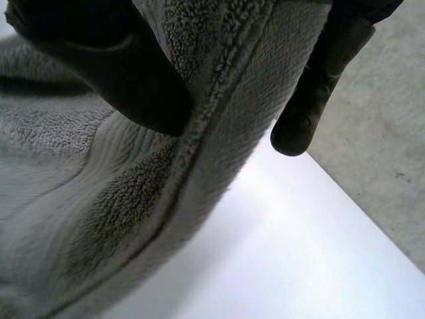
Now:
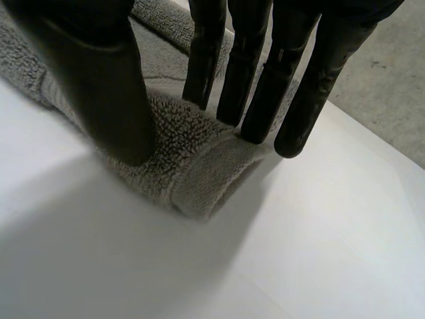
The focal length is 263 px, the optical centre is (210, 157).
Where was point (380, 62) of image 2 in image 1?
[405, 175]
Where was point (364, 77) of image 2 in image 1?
[387, 184]
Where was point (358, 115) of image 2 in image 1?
[377, 218]
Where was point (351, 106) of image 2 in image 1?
[371, 208]
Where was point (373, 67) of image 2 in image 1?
[398, 178]
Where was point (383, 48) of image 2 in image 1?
[409, 163]
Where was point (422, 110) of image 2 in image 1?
out of view
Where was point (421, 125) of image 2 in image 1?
out of view
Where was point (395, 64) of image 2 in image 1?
[420, 181]
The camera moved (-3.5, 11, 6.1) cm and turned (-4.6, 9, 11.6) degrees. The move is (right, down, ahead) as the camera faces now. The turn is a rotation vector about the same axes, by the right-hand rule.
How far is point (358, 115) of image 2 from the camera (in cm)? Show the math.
Match in image 1: (377, 218)
Lens distortion: small
Without the rotation = (377, 218) rotated by (4.6, -9, -11.6) degrees = (329, 165)
Parallax in y = 165 - 115 = 50 px
Pixels from centre = 165 - 157 = 8 px
Depth = (focal length * move down - pixels from centre * move ahead) / parallax = (263 * 11 - 8 * 6.1) / 50 = (2893 - 48.8) / 50 = 2844.2 / 50 = 56.9 cm
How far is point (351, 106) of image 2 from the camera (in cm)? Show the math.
Match in image 1: (371, 208)
Lens distortion: small
Without the rotation = (371, 208) rotated by (4.6, -9, -11.6) degrees = (322, 157)
Parallax in y = 157 - 106 = 51 px
Pixels from centre = 157 - 157 = 0 px
Depth = (focal length * move down - pixels from centre * move ahead) / parallax = (263 * 11 - 0 * 6.1) / 51 = (2893 - 0) / 51 = 2893 / 51 = 56.7 cm
